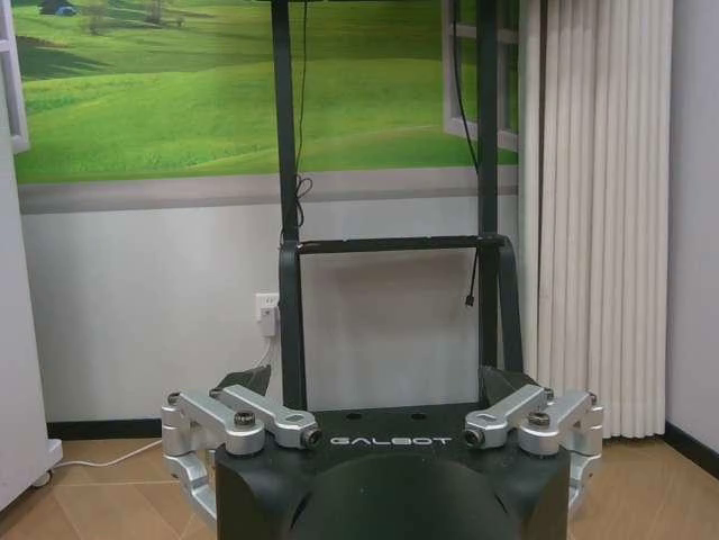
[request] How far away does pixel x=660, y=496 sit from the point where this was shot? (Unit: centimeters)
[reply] Maybe 98.3 centimeters.
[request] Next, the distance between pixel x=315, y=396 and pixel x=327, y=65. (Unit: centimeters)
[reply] Looks like 94.2 centimeters.
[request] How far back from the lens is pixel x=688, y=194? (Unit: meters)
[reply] 1.085 meters from the camera.
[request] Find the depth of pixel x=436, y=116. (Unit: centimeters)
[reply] 121.4 centimeters or so.
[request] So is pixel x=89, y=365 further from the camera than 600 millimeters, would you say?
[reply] Yes.
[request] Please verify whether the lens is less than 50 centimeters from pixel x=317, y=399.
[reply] No.
